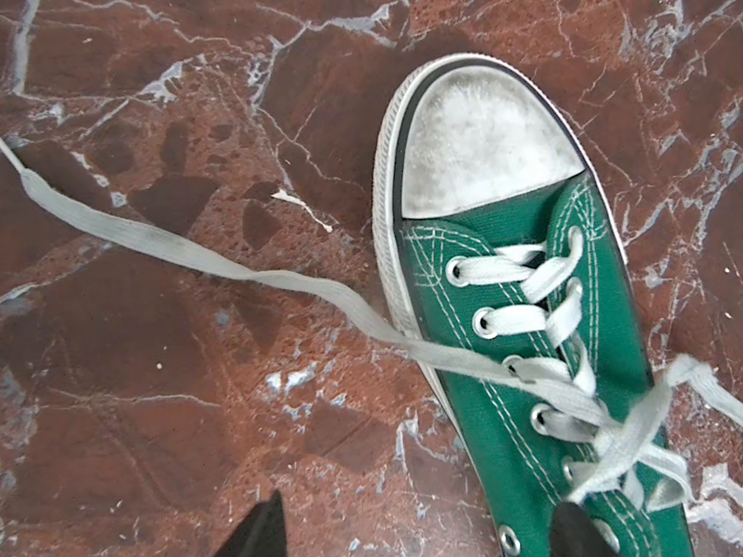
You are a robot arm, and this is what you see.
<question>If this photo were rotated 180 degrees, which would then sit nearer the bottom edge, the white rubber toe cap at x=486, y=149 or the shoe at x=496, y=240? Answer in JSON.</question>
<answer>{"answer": "the white rubber toe cap"}</answer>
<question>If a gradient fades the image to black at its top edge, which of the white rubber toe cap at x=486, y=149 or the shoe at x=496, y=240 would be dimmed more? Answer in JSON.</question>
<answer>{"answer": "the white rubber toe cap"}</answer>
